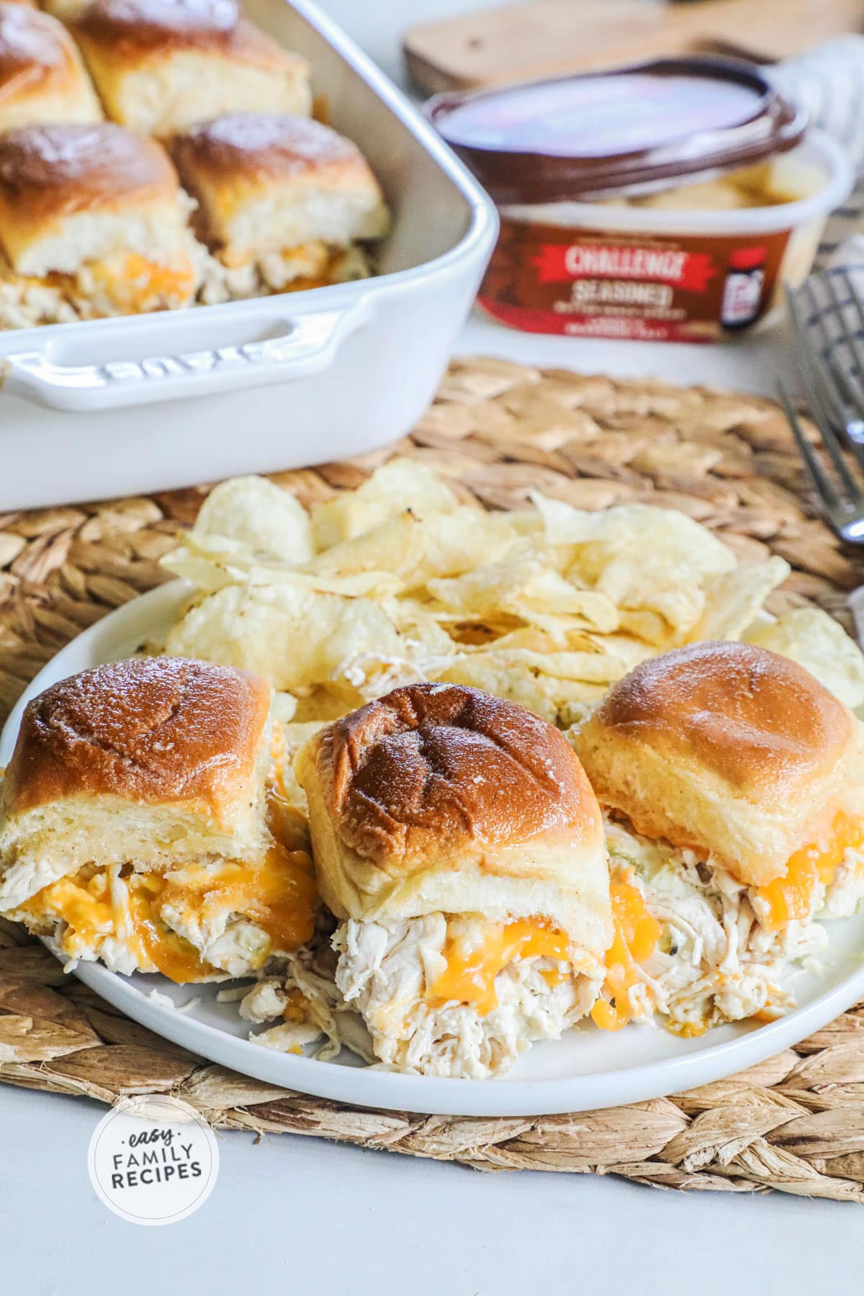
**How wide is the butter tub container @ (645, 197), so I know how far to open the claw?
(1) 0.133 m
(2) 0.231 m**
1

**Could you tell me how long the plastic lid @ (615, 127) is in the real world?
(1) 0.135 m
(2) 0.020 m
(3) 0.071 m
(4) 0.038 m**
1

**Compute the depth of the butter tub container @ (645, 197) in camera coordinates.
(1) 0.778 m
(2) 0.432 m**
1

